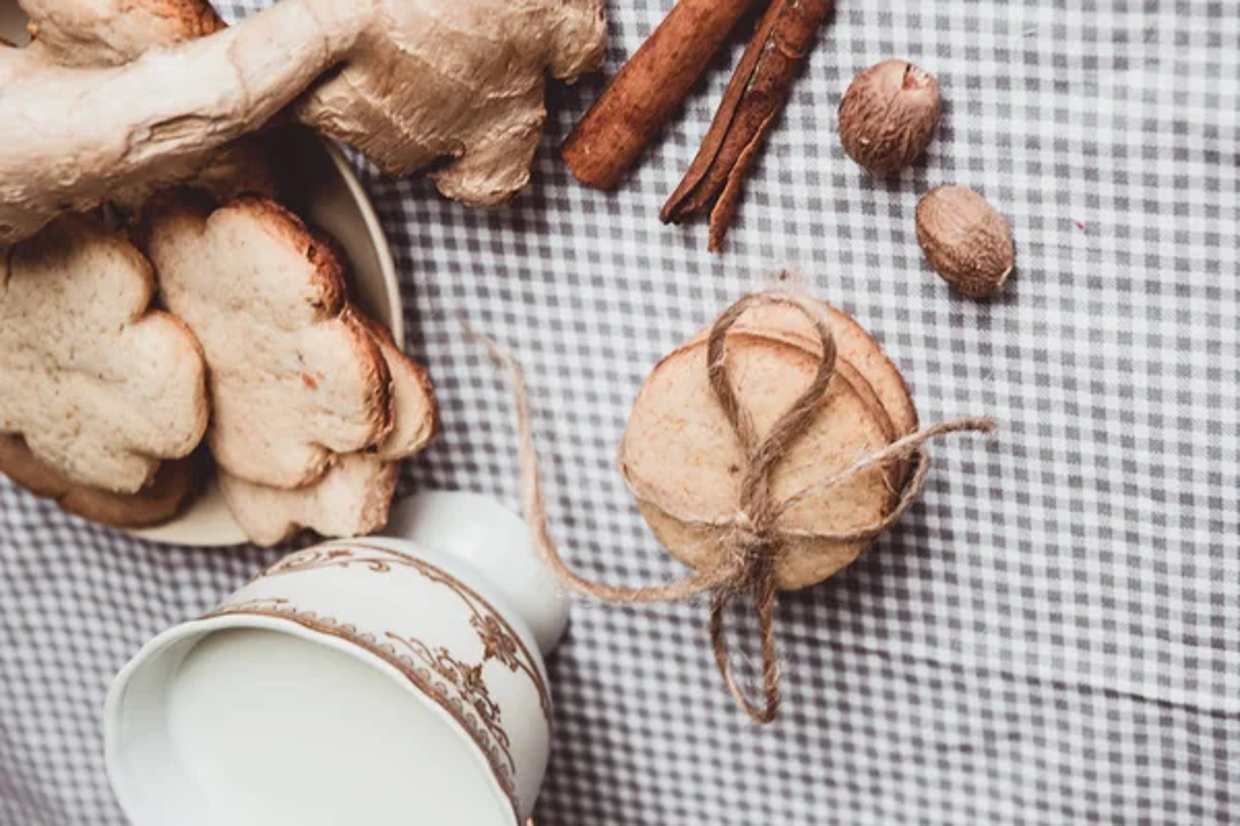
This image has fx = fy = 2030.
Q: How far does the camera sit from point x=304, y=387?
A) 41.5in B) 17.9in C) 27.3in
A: B
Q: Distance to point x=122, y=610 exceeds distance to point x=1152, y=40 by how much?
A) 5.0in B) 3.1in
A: A
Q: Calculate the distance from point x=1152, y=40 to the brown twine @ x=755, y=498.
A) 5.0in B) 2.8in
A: A
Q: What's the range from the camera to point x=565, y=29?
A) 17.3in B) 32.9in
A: A
